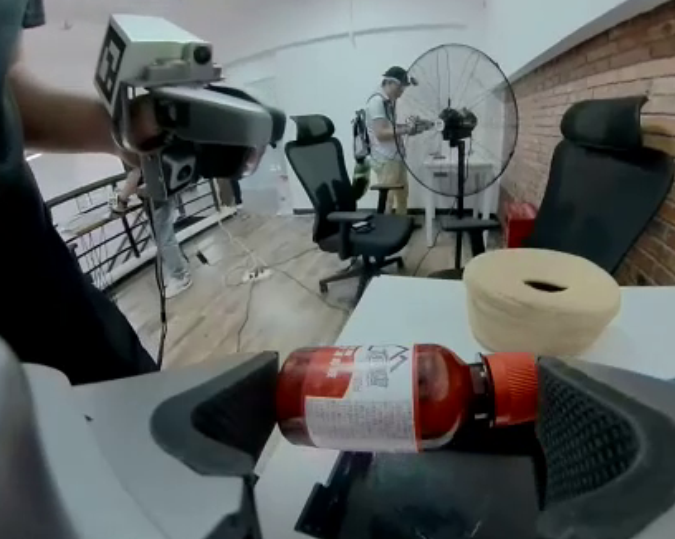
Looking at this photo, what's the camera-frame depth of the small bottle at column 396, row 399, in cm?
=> 8.0 cm
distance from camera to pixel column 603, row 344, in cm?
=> 22.9 cm
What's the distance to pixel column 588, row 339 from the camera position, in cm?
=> 21.4 cm
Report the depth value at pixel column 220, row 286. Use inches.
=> 83.9 in
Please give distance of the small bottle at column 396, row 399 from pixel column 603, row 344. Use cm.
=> 39.1 cm
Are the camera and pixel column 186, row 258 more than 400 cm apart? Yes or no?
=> No
